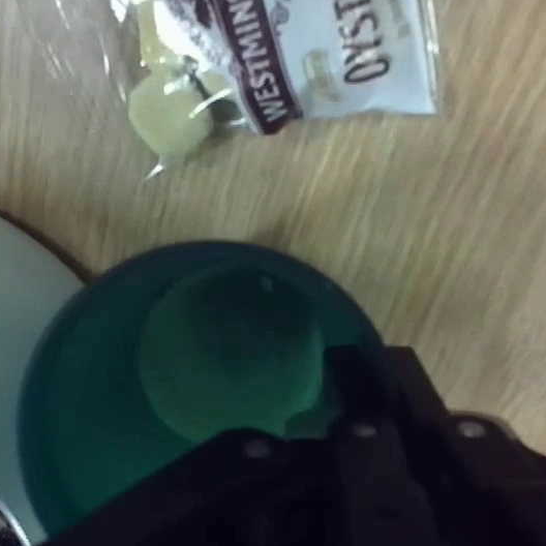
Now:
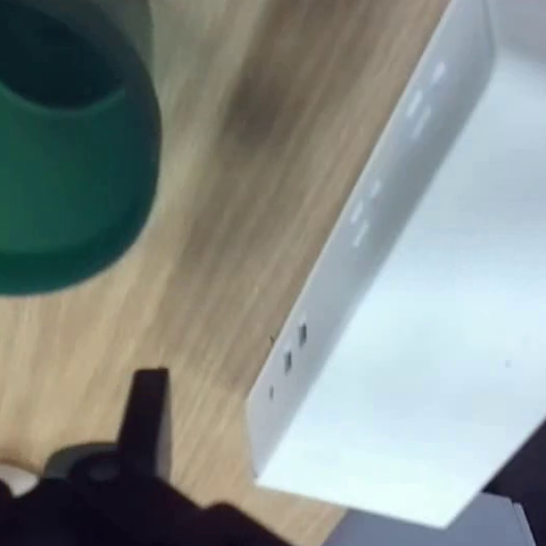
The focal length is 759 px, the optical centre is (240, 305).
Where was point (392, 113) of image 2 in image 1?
out of view
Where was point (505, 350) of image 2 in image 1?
out of view
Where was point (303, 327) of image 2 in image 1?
out of view
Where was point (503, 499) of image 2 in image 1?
out of view
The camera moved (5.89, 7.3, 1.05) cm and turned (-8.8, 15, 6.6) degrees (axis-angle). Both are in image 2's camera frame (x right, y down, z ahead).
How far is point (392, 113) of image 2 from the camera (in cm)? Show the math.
Same point in image 1: out of view, so can't triangulate
Depth by eye ≈ 24.6 cm
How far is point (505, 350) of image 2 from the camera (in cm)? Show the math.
Same point in image 1: out of view, so can't triangulate
Depth by eye ≈ 23.9 cm
